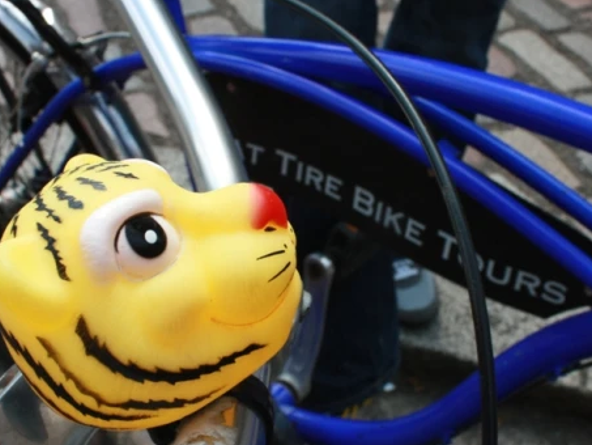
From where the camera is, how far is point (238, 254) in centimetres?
45

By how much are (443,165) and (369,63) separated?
13 centimetres

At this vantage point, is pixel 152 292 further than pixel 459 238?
No

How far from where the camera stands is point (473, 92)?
0.83m

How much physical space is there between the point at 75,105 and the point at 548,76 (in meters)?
1.75

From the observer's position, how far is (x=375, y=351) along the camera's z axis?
1.43m

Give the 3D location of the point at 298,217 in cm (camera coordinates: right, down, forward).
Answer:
(0, -1, 127)

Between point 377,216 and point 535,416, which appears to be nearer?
point 377,216

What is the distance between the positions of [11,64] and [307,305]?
4.66 ft

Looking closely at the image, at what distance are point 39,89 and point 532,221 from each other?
0.78 meters

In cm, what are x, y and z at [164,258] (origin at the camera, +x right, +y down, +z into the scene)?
(-8, 2, 44)

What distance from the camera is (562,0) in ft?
9.14

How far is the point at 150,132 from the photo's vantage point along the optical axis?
219 centimetres

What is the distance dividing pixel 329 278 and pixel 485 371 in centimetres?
66

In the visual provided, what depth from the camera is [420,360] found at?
69.1 inches

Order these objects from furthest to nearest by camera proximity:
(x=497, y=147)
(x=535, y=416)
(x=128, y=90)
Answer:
(x=128, y=90) > (x=535, y=416) > (x=497, y=147)

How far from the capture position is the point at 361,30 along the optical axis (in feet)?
4.20

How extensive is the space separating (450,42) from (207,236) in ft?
3.24

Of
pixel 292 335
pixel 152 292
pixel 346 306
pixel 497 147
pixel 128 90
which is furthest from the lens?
pixel 128 90

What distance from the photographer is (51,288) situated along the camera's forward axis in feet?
1.42

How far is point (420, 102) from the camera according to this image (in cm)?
90

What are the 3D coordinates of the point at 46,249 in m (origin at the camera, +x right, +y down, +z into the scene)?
(-0.14, 0.02, 0.44)

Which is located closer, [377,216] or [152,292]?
[152,292]
